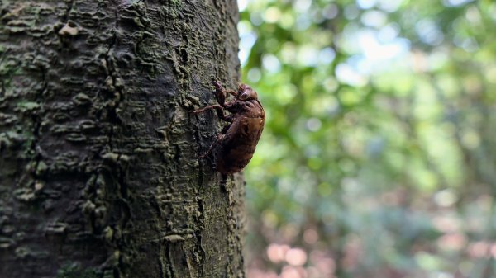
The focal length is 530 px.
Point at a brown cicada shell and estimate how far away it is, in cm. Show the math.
Pixel: (236, 129)
Edge pixels: (231, 173), (241, 84)
Size in pixels = sqrt((241 - 231)**2 + (173 - 84)**2) = 90 px
Real size ~ 2.9 cm
Depth = focal length * real size / size in pixels = 530 * 2.9 / 90 = 17.1 cm
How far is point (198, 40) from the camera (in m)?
0.148
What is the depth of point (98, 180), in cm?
12.6
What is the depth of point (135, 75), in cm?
13.3
